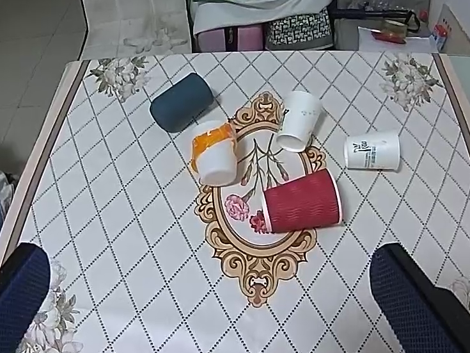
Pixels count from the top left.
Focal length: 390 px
> Quick check: is the red ribbed cup at (x=305, y=202) more than 0.1 m wide?
(A) No (B) Yes
A
> What vertical direction in the picture is the plain white cup at (x=302, y=107) from the red ribbed cup at (x=305, y=202), up or down?
(A) up (B) down
A
